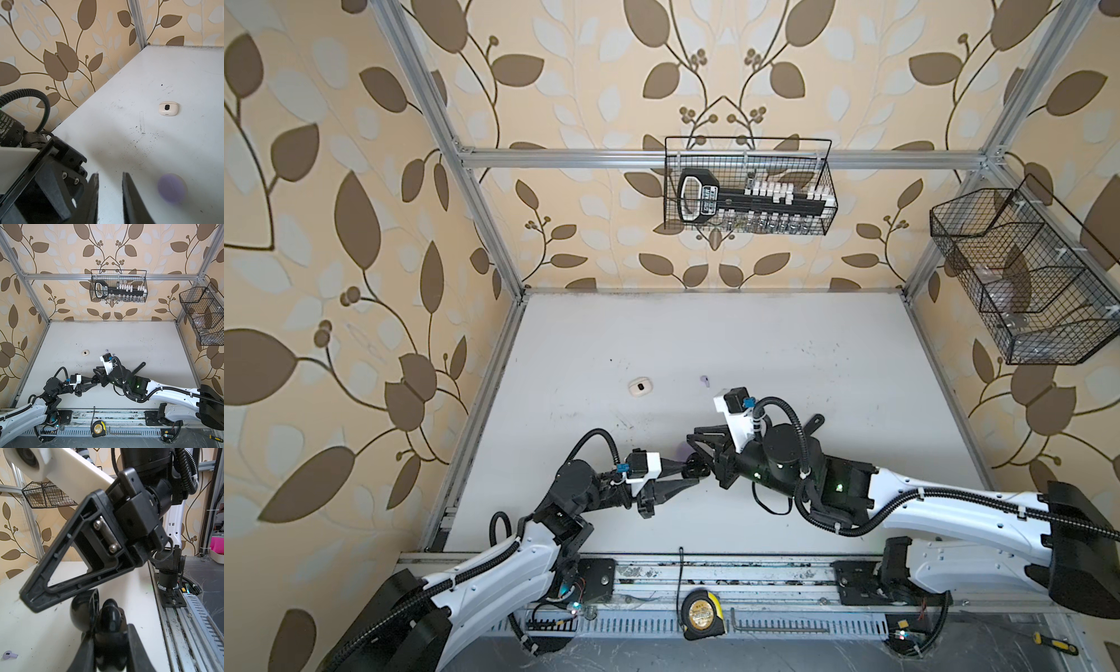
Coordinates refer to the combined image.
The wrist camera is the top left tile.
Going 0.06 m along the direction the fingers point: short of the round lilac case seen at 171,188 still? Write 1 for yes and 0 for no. 1
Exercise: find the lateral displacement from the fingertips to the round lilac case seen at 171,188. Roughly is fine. From here, 12 cm right.
